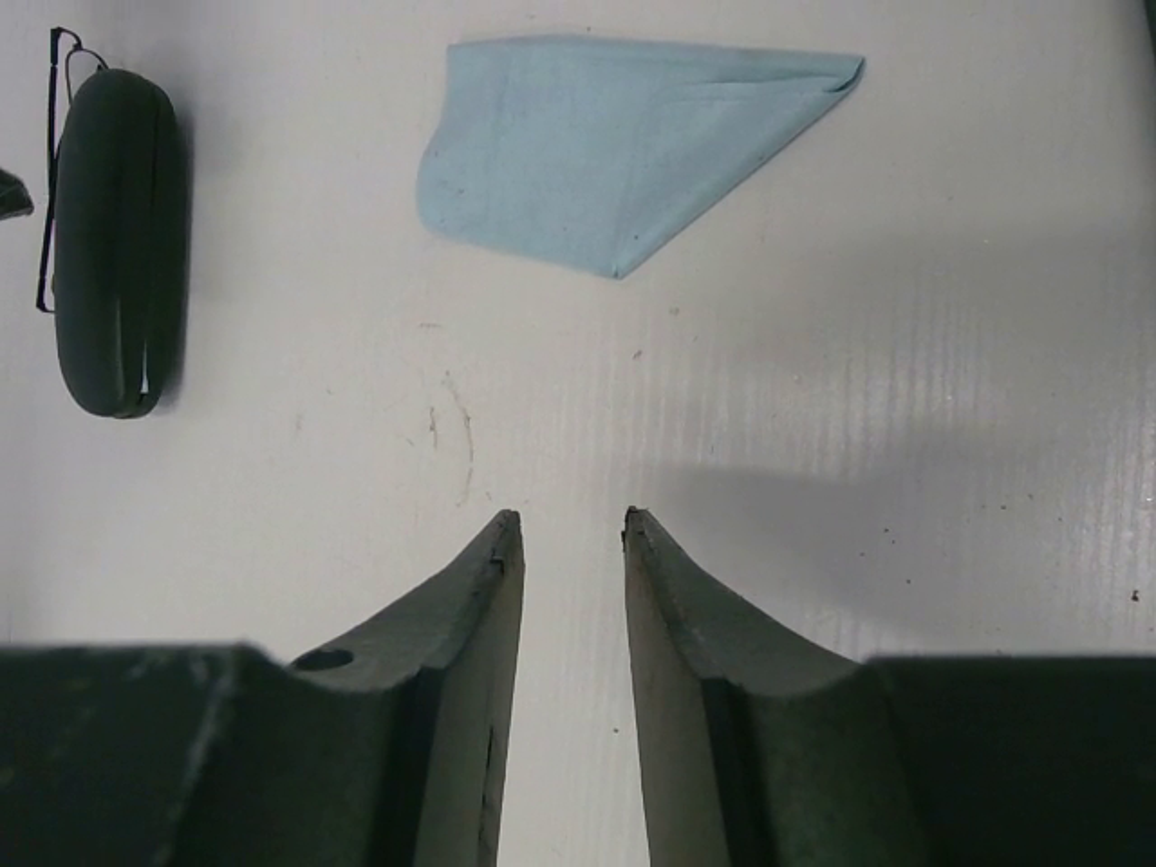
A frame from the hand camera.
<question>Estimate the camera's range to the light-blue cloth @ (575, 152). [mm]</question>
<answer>Maybe 215 mm.</answer>
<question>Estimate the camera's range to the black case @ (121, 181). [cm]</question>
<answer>The black case @ (121, 181) sits about 30.9 cm away.</answer>
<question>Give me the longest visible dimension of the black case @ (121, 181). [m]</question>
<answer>Roughly 0.154 m at its longest.</answer>
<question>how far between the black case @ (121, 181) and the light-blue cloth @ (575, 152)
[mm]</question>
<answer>That's roughly 224 mm.</answer>
